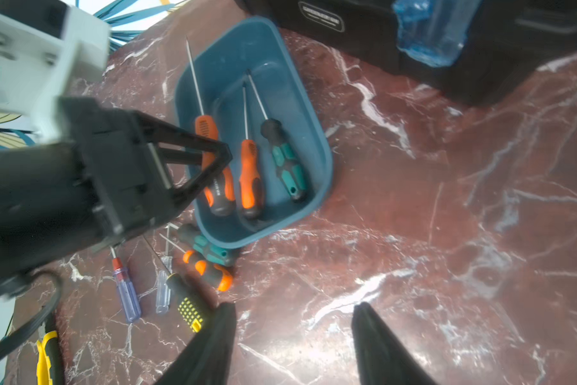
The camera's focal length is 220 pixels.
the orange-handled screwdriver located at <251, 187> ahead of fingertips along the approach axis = 18 cm.
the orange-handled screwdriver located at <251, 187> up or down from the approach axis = Down.
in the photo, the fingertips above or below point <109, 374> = Above.
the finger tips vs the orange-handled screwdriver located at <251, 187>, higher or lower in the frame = Lower.
